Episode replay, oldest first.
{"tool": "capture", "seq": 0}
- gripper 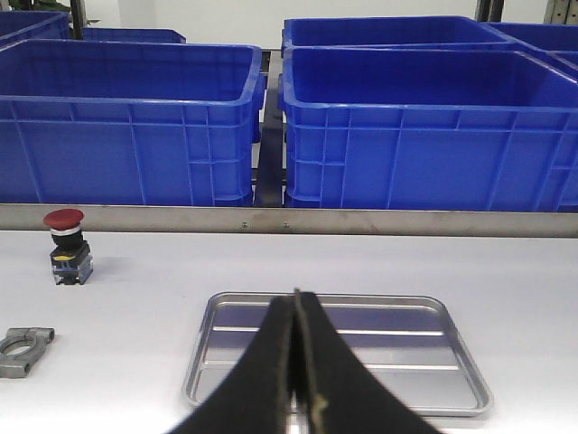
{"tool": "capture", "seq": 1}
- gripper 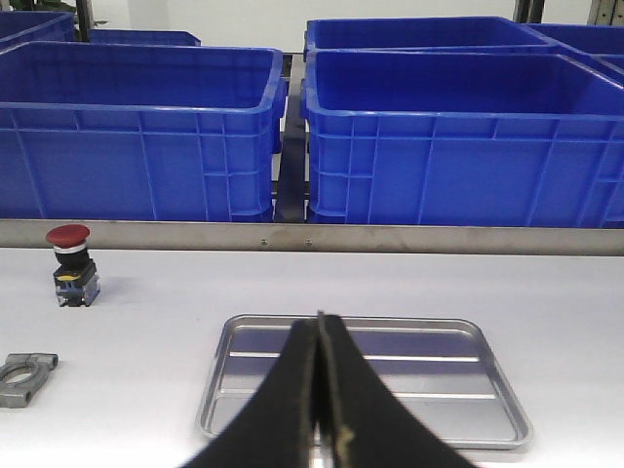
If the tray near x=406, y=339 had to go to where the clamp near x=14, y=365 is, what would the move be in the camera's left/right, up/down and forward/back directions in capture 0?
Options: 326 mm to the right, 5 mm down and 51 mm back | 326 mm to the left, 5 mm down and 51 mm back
326 mm to the left, 5 mm down and 51 mm back
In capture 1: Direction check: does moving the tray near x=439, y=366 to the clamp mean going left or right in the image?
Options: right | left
left
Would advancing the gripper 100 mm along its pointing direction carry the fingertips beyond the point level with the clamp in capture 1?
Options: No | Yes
No
